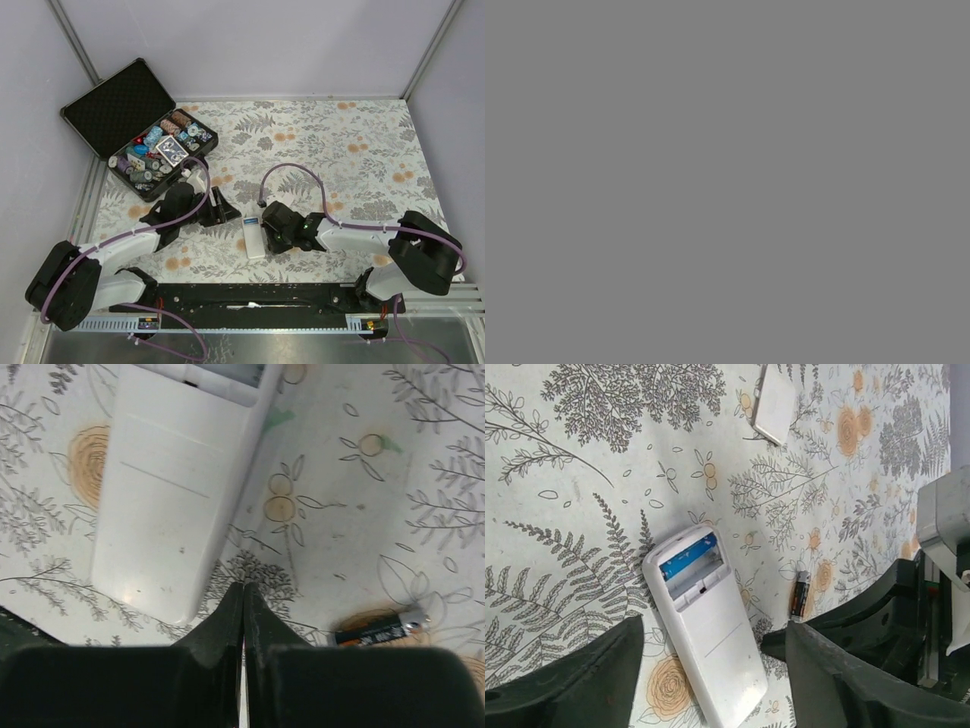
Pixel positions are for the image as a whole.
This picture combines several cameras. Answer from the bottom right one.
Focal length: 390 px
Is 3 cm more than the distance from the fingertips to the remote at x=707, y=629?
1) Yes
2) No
2
